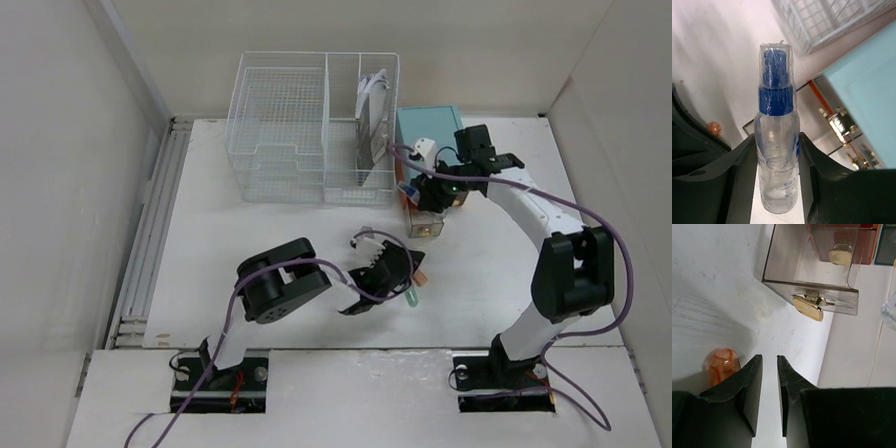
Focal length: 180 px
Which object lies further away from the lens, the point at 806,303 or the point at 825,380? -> Ranking the point at 806,303 and the point at 825,380 by depth, the farther comes out as the point at 825,380.
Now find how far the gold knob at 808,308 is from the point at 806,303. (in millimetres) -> The point at 806,303 and the gold knob at 808,308 are 7 millimeters apart.
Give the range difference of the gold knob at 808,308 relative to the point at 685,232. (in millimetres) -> Taking the point at 685,232 as the reference, the gold knob at 808,308 is farther away by 76 millimeters.
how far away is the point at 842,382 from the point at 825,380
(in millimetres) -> Measured point to point, the point at 825,380 and the point at 842,382 are 49 millimeters apart.
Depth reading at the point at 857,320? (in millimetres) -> The camera's distance to the point at 857,320 comes out to 564 millimeters.
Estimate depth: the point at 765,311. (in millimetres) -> Measured from the camera, the point at 765,311 is 161 millimeters away.
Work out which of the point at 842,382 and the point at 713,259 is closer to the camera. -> In this photo, of the point at 842,382 and the point at 713,259, the one closer to the camera is the point at 713,259.
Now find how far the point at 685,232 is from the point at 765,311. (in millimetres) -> The estimated distance from the point at 685,232 to the point at 765,311 is 91 millimeters.
